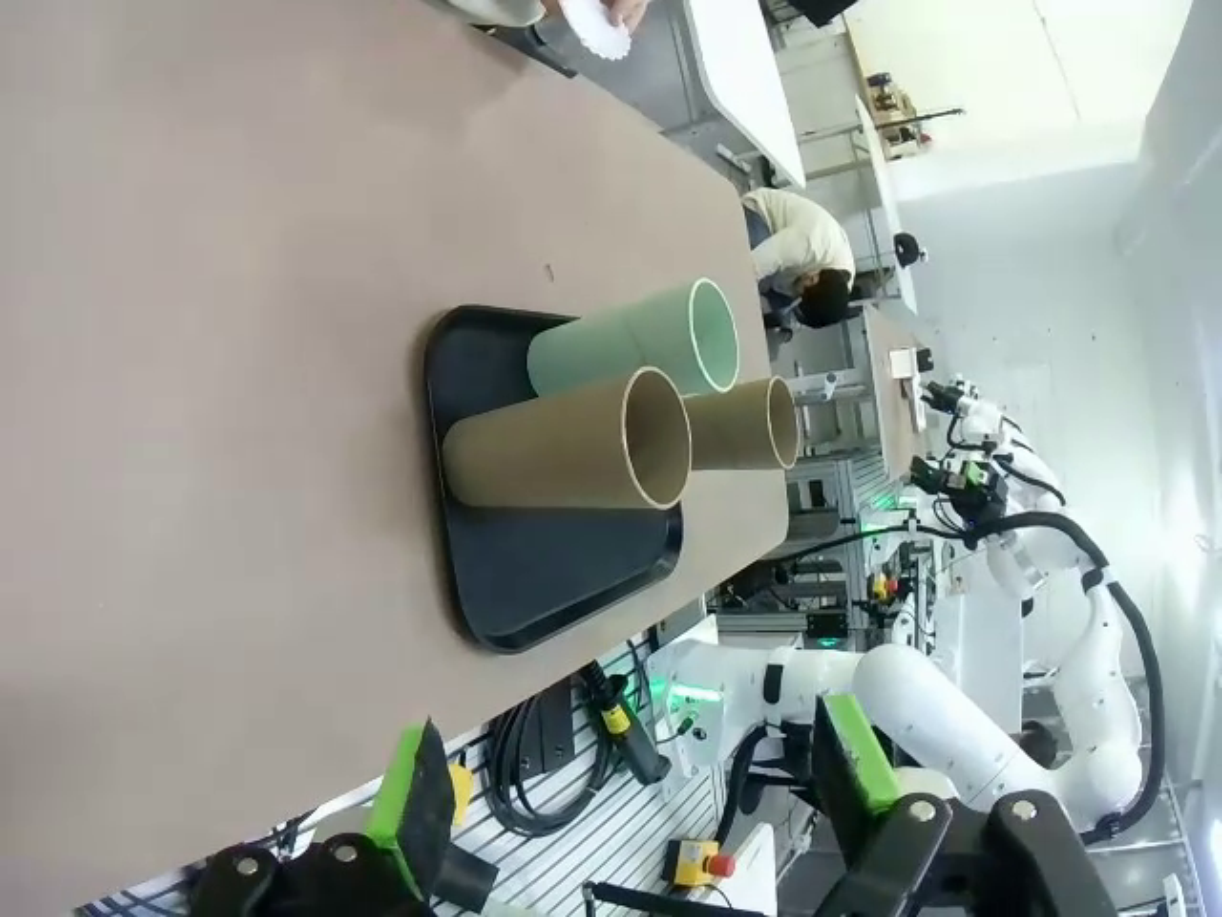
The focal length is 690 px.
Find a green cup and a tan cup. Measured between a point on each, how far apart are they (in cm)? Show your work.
Green cup: at (680, 333), depth: about 48.0 cm
Tan cup: at (604, 444), depth: about 38.9 cm
Offset in the image plane: about 9.6 cm
Depth offset = 48.0 - 38.9 = 9.1 cm
Distance = sqrt(offset in the image plane^2 + depth offset^2) = sqrt(9.6^2 + 9.1^2) = 13.2 cm
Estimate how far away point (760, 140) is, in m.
1.308
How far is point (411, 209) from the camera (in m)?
0.474
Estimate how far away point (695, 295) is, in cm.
48.7
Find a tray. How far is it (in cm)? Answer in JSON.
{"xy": [531, 572], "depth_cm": 55.0}
